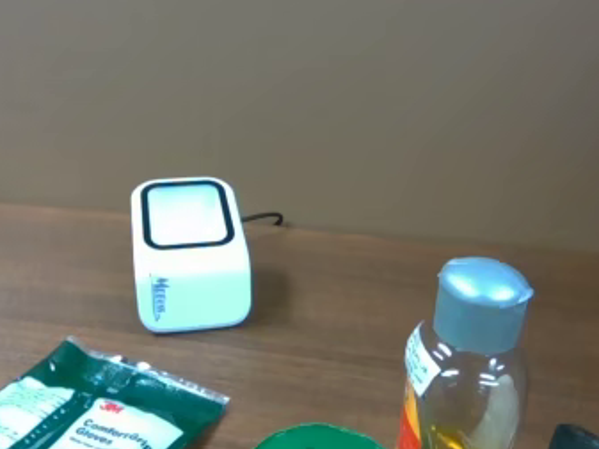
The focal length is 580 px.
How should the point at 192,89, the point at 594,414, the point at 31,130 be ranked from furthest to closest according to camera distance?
1. the point at 31,130
2. the point at 192,89
3. the point at 594,414

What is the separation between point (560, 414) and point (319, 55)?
1.236ft

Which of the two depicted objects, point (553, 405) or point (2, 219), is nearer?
point (553, 405)

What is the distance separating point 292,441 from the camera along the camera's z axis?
235 mm

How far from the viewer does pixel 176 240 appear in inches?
17.63

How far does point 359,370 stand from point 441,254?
0.710 feet

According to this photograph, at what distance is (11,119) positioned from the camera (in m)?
0.642

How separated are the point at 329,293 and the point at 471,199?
0.199 m

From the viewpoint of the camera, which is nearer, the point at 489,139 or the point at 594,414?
the point at 594,414

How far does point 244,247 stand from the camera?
0.453 meters

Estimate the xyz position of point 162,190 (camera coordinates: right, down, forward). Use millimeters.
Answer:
(-118, -29, 490)

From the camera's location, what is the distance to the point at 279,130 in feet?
1.987

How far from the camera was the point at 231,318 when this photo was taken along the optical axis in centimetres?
45.3

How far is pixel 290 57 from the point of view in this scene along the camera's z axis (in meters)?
0.574

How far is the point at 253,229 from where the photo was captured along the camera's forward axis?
630mm

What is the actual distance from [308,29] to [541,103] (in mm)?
232

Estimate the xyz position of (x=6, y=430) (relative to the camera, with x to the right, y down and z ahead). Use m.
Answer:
(-0.173, 0.121, 0.325)

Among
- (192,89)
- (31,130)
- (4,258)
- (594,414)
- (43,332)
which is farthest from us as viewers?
(31,130)

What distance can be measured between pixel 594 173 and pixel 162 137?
1.456 ft

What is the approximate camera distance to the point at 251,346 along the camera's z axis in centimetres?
43.5

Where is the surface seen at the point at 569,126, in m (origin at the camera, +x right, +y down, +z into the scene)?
(0.257, -0.093, 0.567)

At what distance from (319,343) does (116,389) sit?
6.04 inches

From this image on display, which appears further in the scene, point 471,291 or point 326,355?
point 326,355
